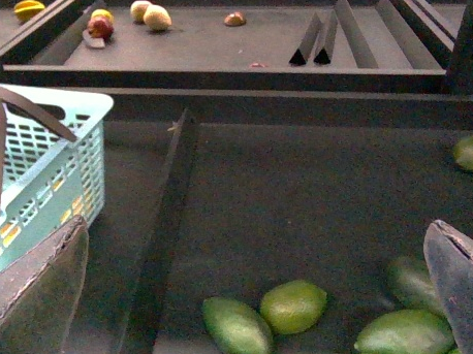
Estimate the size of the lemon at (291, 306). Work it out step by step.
Real span ~ 7.7 cm
Endpoints: (269, 323), (319, 287)
Span in the image = sqrt((319 - 269)**2 + (323 - 287)**2) = 62 px
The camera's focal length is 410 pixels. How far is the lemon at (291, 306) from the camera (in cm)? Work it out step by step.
Depth = focal length * real span / span in the image = 410 * 7.7 / 62 = 50.9 cm
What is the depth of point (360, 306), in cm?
52.0
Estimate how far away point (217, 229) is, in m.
0.650
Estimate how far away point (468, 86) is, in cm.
84.2
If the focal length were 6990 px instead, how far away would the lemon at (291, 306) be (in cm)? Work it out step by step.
Depth = focal length * real span / span in the image = 6990 * 7.7 / 62 = 868.1 cm
